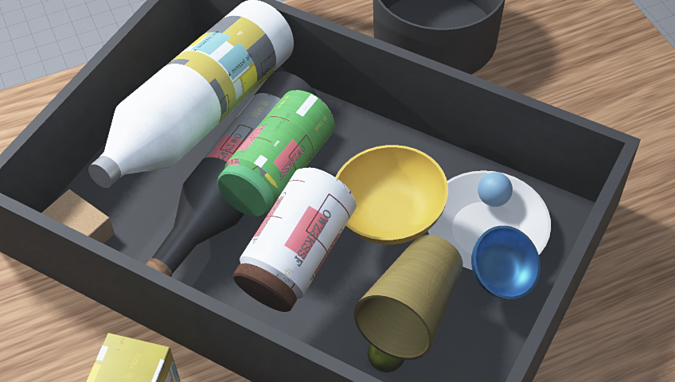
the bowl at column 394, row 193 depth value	115.5 centimeters
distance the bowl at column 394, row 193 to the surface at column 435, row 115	13.7 centimeters
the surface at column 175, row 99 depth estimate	110.3 centimeters
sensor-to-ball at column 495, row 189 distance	116.8 centimeters
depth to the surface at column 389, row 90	124.8 centimeters
